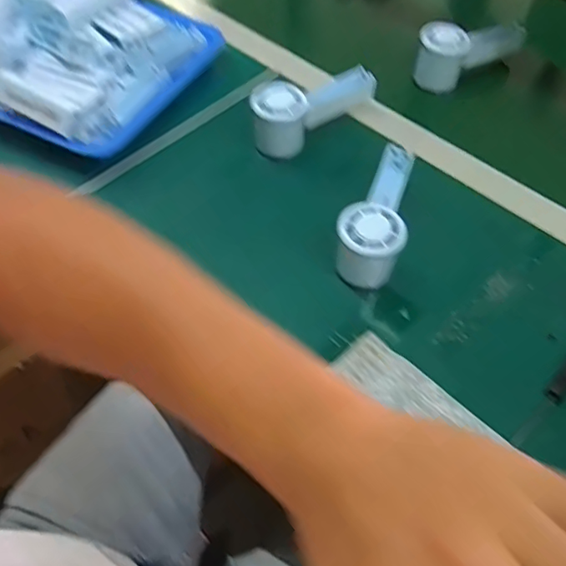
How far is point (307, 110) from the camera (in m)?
0.564
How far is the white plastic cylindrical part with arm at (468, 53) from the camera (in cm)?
66.5
